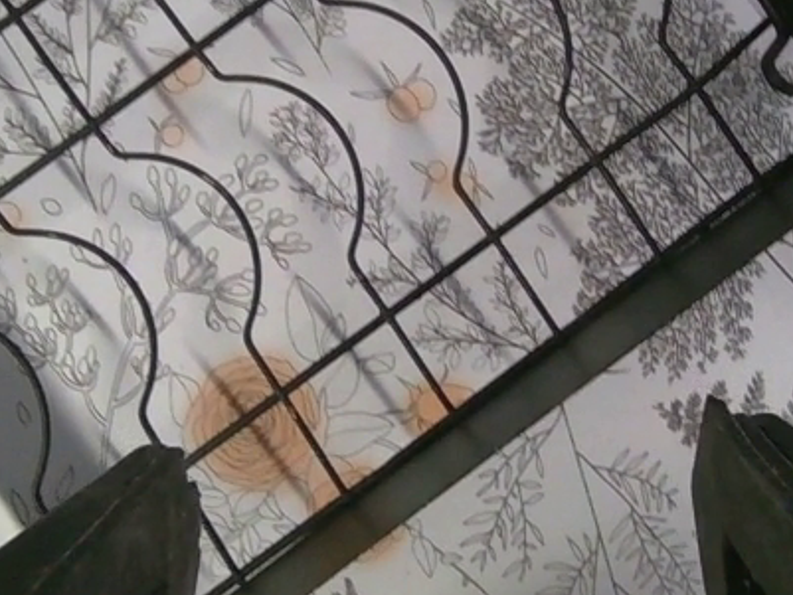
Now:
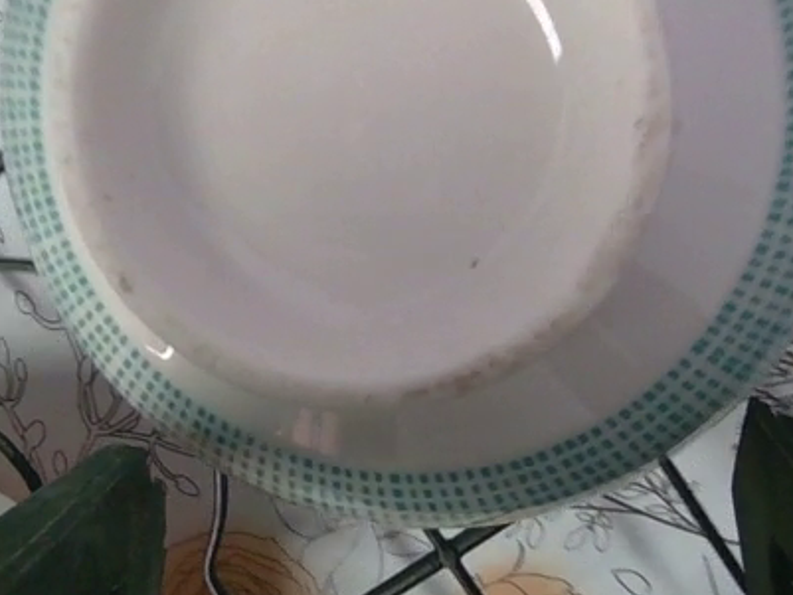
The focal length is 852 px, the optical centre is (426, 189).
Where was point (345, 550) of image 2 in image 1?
[333, 369]
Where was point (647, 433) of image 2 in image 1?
moved
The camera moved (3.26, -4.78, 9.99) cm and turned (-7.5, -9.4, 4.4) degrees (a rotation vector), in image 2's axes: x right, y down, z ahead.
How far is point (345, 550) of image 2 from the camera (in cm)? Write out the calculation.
Match in image 1: (333, 369)
Lens distortion: small
Without the rotation = (333, 369) rotated by (7.5, 9.4, -4.4) degrees = (483, 256)
Parallax in y = 256 - 550 = -294 px
Pixels from centre = 256 - 189 = 67 px
Depth = (focal length × move down - pixels from centre × move ahead) / parallax = (852 × (-4.78) - 67 × 9.99) / (-294) = (-4072.56 - 669.33) / (-294) = -4741.89 / (-294) = 16.1 cm
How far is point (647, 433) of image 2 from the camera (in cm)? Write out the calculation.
Match in image 1: it moved, so can't triangulate
Depth ≈ 8.5 cm
